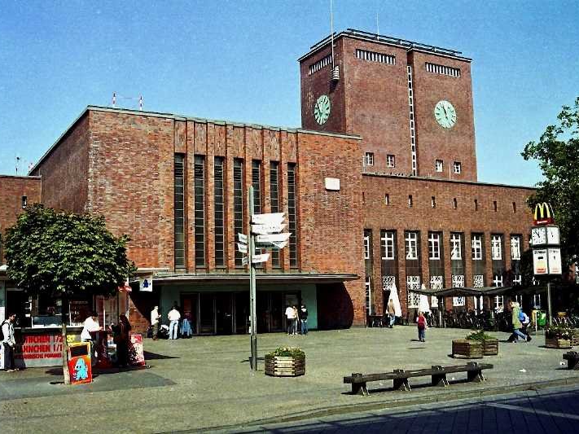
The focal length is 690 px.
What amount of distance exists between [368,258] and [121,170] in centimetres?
1773

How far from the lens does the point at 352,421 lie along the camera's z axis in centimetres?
1145

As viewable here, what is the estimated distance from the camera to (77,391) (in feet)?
52.1

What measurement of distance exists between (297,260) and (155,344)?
11.0 m

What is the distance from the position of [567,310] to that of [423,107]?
26508 mm

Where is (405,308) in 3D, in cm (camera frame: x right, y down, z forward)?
(770, 603, 4537)

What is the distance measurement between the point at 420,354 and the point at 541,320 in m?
14.9

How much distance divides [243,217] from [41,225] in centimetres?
1841

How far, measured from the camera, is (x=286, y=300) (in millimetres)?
37415

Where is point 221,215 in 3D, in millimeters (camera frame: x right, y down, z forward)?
(-3558, -86, 36285)

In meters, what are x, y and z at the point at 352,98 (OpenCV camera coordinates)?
(5.23, -9.92, 57.32)

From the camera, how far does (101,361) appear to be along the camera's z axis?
20.8m

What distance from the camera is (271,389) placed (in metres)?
15.4

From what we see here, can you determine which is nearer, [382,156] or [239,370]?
[239,370]

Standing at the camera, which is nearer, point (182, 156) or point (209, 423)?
point (209, 423)

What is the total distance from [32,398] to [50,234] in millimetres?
5003

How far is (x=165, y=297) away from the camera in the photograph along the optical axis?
111ft

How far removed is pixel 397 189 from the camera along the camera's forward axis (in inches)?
1797

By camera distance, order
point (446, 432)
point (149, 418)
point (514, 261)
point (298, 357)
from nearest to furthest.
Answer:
1. point (446, 432)
2. point (149, 418)
3. point (298, 357)
4. point (514, 261)

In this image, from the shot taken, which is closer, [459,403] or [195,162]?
[459,403]

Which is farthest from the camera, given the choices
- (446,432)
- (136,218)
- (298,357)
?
(136,218)

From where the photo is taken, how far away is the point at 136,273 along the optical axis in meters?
24.2

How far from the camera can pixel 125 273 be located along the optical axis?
19.7 meters
